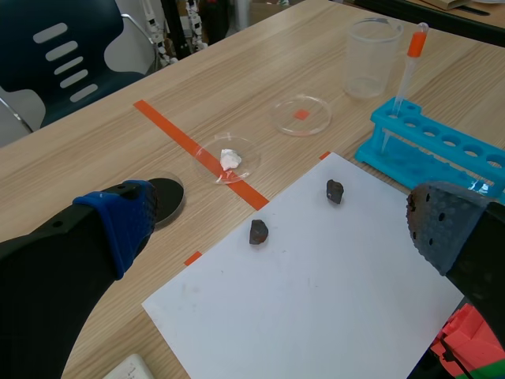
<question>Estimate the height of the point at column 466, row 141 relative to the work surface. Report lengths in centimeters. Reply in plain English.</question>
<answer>It's 7.3 cm up.</answer>
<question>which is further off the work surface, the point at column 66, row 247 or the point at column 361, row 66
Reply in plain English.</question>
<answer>It's the point at column 66, row 247.</answer>
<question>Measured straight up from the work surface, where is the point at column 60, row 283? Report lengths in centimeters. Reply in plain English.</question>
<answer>Its height is 23.1 cm.</answer>
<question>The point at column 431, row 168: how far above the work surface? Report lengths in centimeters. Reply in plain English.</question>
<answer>It's 1.5 cm up.</answer>
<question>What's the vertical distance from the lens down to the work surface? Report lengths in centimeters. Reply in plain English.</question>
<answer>It's 29.6 cm up.</answer>
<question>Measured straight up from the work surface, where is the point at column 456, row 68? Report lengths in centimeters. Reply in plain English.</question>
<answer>Its height is 0.0 cm.</answer>
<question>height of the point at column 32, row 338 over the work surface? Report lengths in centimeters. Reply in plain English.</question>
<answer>Its height is 23.1 cm.</answer>
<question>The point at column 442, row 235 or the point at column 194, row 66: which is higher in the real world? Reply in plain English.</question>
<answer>It's the point at column 442, row 235.</answer>
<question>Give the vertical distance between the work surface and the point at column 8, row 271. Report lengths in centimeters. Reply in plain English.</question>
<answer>It's 24.5 cm up.</answer>
